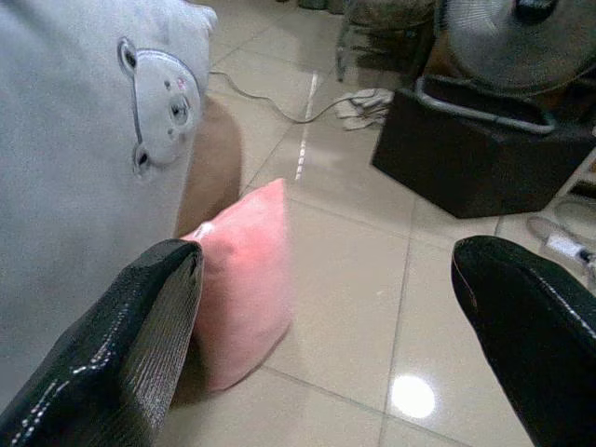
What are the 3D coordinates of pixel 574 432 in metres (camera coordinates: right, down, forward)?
(0.047, 0.036, 0.065)

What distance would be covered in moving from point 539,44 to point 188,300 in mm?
1198

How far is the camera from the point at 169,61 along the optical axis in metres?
0.251

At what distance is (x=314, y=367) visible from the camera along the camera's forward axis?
2.825ft

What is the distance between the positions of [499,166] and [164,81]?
1.116 meters

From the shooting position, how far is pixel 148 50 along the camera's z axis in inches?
9.16

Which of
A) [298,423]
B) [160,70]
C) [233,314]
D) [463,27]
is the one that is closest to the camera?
[160,70]

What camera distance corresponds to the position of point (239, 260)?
0.625 metres

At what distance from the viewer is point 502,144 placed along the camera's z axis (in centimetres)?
105.4

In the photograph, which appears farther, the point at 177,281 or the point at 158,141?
the point at 158,141

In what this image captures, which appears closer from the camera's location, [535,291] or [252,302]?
[535,291]

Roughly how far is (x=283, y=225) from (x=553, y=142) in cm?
90.5

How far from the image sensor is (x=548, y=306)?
2.69 inches

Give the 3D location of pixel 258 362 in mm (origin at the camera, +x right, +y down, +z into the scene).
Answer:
(-79, 294, 769)

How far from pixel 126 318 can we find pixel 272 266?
623 millimetres

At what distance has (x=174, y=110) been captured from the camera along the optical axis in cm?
25.2

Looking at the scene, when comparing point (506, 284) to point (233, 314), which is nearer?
point (506, 284)

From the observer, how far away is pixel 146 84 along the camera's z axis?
0.228 m

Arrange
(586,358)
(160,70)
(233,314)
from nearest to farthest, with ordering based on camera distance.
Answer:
(586,358), (160,70), (233,314)

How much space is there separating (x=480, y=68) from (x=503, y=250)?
116.8cm

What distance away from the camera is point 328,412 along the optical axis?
80.0cm

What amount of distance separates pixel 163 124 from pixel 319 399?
74.2 cm

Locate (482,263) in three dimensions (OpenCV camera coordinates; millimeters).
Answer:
(43, 10, 86)
